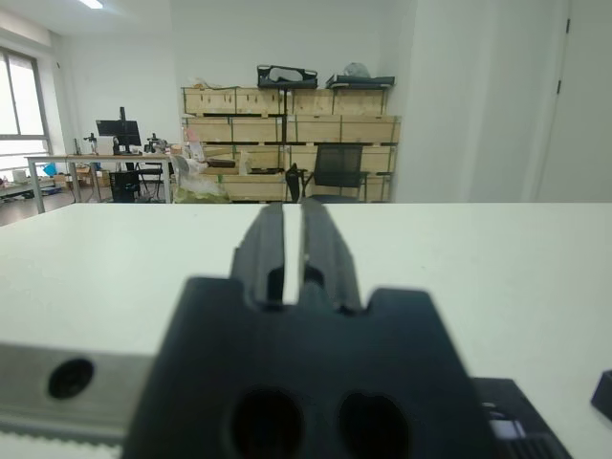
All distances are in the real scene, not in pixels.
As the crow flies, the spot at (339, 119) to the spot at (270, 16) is 128.3 cm.
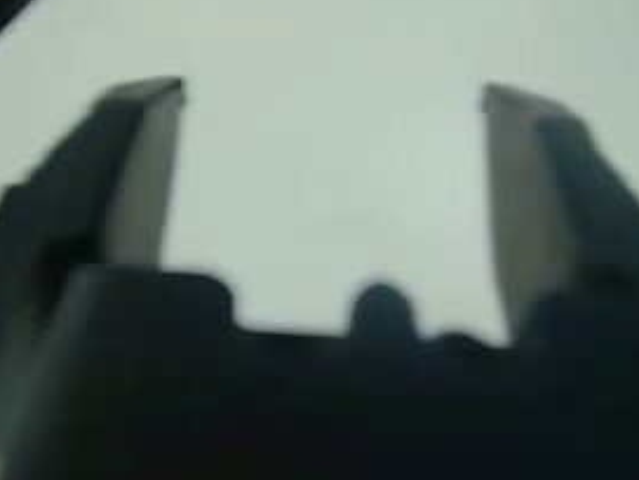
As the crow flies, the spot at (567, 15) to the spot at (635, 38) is 3.7 cm.
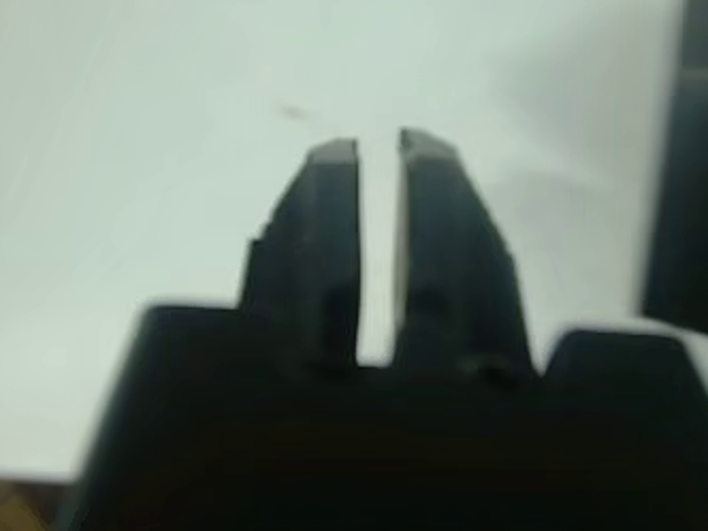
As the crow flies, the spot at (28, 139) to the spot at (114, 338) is 11.0 cm.
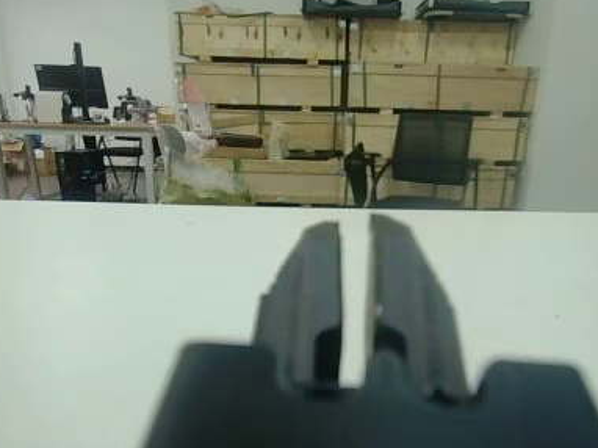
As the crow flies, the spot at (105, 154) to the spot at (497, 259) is 402.9 cm.
